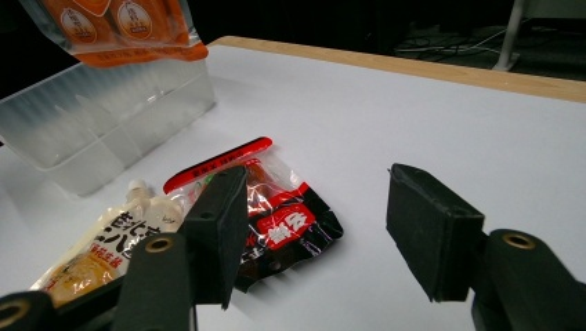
**Question:** What's the depth to the small red-and-black packet near [272, 214]?
**Answer:** 24.2 cm

**Question:** nearer the camera? the surface at [371, 299] or the surface at [528, 22]
**Answer:** the surface at [371, 299]

**Question:** I need to know which of the surface at [373, 139] and the surface at [465, 247] is farther from the camera.
**Answer:** the surface at [373, 139]

